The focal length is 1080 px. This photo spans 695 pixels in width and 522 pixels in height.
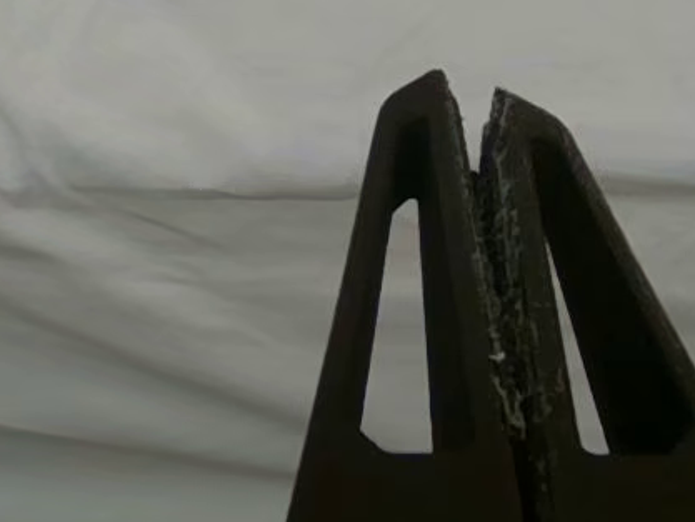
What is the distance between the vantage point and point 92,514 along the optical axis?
0.485 m

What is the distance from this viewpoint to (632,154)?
362 millimetres

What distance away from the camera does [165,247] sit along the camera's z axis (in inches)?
15.15

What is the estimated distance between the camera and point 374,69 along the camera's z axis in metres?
0.371

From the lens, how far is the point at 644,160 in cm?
36.2

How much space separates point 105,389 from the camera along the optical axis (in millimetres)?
432

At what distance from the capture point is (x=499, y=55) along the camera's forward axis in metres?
0.371

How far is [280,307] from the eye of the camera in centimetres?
39.7

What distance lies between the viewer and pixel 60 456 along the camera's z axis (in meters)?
0.464
